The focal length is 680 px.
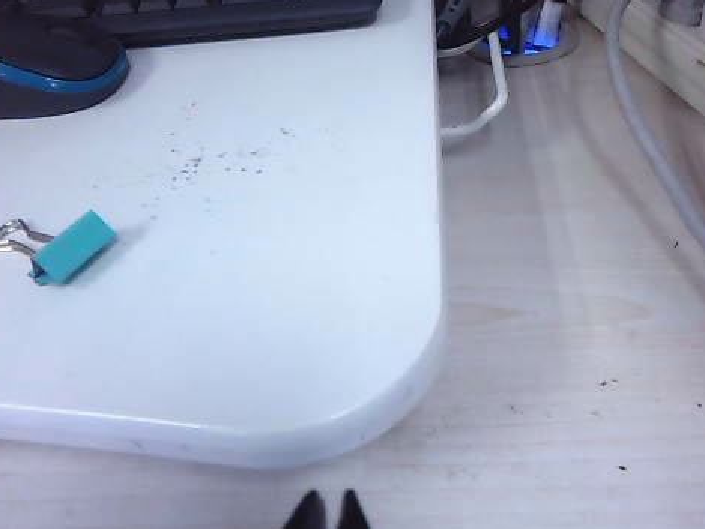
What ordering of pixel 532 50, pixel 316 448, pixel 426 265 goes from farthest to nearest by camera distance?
pixel 532 50 → pixel 426 265 → pixel 316 448

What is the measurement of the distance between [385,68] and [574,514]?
0.678 ft

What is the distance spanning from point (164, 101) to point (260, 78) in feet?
0.147

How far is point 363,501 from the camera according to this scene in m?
0.227

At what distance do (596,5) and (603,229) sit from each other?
0.190 m

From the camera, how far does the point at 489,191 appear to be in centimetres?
33.4

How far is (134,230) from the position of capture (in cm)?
25.1

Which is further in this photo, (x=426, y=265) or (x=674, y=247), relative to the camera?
(x=674, y=247)

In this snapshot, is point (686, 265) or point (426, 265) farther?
point (686, 265)

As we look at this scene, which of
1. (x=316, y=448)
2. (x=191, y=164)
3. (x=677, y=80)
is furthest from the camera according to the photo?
(x=677, y=80)

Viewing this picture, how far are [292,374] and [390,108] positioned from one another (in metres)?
0.140

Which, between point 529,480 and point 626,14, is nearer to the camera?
point 529,480

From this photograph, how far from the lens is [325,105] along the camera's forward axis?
0.980 ft

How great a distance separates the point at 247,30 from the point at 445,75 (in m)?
0.131

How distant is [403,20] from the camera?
352mm

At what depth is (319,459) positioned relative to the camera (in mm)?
191

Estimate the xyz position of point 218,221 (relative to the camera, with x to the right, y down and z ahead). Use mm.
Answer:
(-48, -15, 249)

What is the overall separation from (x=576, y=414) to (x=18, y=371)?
180mm

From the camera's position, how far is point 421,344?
196 mm

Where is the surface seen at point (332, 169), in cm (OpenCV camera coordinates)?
(-0.8, -3.7, 26.4)

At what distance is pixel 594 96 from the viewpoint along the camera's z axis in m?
0.385

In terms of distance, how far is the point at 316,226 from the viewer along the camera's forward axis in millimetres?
240

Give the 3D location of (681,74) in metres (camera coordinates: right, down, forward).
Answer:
(0.179, -0.103, 0.358)
